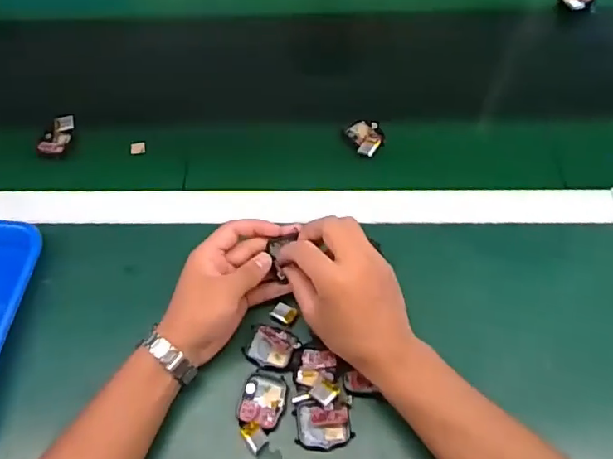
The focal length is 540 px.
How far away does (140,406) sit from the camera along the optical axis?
0.421 m

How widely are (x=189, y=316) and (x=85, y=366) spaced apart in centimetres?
15.8

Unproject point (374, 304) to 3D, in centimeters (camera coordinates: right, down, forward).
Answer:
(5.2, 5.8, 42.5)

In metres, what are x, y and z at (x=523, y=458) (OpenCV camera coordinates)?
(0.149, 0.158, 0.388)

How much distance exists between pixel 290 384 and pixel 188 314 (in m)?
0.108

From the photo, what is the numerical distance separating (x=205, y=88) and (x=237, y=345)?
18.84 inches

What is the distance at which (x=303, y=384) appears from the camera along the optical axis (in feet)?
1.538

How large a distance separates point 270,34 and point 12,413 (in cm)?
63.1

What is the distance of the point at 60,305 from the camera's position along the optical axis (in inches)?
20.42

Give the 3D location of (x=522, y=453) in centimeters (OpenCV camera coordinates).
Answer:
(14.8, 15.5, 38.9)

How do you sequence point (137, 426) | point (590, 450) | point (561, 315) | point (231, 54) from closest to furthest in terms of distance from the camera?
point (137, 426) → point (590, 450) → point (561, 315) → point (231, 54)

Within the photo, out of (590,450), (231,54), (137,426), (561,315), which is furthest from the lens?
(231,54)

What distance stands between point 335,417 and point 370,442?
3.6 centimetres

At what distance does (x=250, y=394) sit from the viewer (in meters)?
0.468

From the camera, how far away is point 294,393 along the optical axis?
46.7 centimetres

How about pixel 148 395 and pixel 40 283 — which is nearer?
pixel 148 395

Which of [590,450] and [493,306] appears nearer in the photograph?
[590,450]

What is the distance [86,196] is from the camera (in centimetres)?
77.7

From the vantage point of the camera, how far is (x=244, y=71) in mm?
847

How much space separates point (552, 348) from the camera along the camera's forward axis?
1.689 feet

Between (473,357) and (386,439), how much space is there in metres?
0.125

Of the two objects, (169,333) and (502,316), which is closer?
(169,333)

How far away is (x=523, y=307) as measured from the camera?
0.533m
